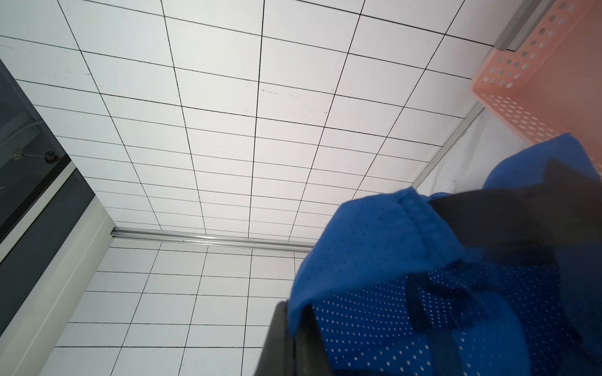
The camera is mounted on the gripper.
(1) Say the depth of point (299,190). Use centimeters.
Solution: 69
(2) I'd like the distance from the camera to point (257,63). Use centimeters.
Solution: 42
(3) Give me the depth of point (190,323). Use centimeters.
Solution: 69
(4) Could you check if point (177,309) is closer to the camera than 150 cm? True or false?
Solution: true
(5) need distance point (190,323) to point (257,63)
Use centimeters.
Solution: 71
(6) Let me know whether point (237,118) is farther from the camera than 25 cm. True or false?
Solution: true
